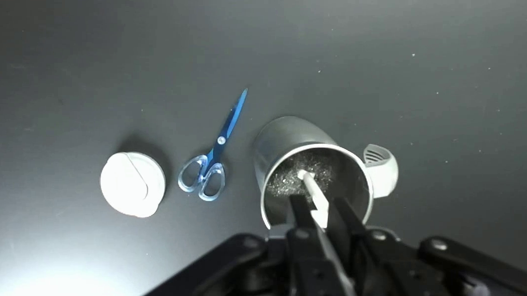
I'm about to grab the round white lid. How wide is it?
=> approx. 3.5 inches
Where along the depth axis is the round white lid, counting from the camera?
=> approx. 19.3 inches
